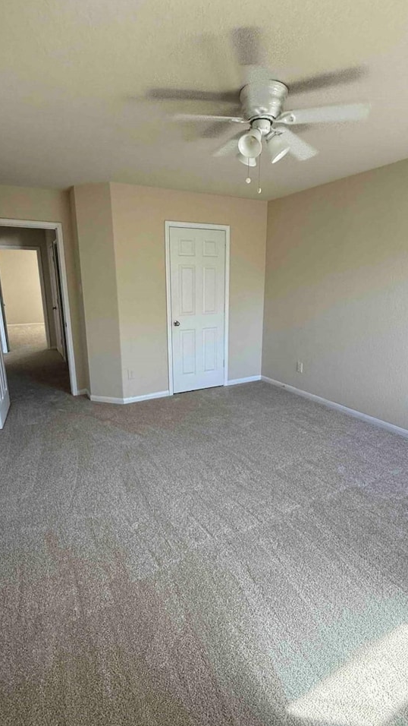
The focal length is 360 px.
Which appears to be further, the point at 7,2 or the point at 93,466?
the point at 93,466

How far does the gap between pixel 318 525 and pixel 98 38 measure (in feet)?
8.73

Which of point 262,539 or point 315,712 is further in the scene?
point 262,539

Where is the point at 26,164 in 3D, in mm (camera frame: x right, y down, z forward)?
(-1495, -1665, 2988)

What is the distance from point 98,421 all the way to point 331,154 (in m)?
3.20

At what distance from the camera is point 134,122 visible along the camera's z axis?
2.19 m

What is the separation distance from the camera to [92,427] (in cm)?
354

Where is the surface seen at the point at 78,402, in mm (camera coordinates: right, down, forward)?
(-1490, 464, 4202)

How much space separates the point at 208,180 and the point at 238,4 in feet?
7.71

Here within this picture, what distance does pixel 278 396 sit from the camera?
4461 millimetres

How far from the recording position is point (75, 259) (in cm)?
406

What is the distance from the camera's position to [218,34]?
1.42 meters

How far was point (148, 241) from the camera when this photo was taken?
3.95 meters

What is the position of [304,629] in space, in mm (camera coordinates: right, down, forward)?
(430, 1143, 1519)

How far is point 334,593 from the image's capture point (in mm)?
1696

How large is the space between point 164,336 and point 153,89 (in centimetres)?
269

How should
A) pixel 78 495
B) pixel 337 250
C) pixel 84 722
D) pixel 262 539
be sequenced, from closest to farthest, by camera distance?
1. pixel 84 722
2. pixel 262 539
3. pixel 78 495
4. pixel 337 250

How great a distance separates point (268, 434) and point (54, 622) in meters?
2.30

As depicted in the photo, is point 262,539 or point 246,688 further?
point 262,539

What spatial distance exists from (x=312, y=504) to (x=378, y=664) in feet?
3.25

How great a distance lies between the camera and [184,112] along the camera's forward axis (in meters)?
2.10

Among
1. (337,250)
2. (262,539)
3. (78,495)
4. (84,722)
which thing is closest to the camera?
(84,722)

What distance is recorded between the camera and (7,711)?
48.1 inches
